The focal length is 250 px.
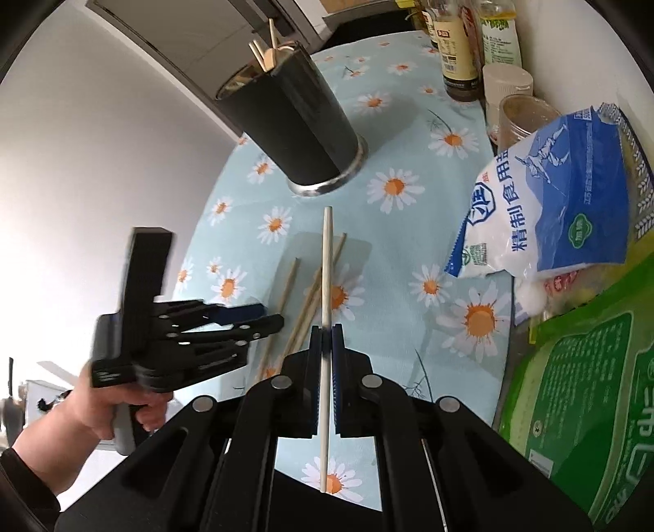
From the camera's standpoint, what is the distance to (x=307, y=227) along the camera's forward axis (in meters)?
0.29

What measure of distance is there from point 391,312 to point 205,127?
5.895ft

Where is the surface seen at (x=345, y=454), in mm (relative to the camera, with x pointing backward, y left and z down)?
(-178, -19, 162)

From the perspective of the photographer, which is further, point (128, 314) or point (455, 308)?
point (455, 308)

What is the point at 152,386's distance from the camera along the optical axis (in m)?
0.12

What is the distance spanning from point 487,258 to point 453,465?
0.16 metres

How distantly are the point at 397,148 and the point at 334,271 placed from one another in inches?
6.65

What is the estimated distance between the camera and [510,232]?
0.15 m

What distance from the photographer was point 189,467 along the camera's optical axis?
0.133 feet

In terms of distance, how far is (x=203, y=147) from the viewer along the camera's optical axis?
4.657 ft

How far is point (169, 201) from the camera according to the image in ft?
4.21

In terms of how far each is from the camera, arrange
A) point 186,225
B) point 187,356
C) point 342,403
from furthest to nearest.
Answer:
point 186,225, point 187,356, point 342,403

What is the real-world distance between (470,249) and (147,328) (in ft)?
0.80

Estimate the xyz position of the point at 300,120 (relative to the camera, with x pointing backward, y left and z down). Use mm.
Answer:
(-209, 23, -144)

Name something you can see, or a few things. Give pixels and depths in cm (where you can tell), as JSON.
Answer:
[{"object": "dark cup", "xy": [294, 123], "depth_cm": 21.0}, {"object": "tablecloth", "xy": [409, 246], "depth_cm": 22.3}, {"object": "green bag", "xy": [581, 409]}]

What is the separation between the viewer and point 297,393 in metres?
0.08

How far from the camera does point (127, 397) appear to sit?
0.395ft
